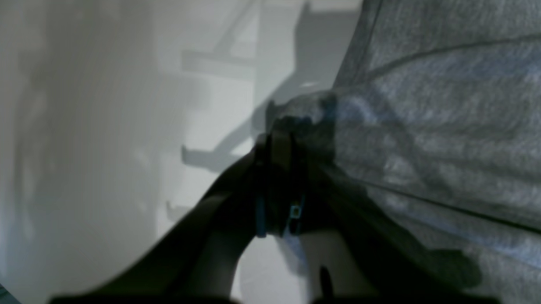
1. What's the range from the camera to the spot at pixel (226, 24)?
About 156 mm
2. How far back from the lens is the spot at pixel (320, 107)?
About 133 mm
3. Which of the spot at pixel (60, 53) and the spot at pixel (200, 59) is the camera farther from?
The spot at pixel (60, 53)
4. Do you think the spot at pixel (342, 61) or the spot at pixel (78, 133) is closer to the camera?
The spot at pixel (342, 61)
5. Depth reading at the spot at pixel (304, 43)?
About 143 mm
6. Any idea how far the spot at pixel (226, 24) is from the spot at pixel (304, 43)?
About 54 mm
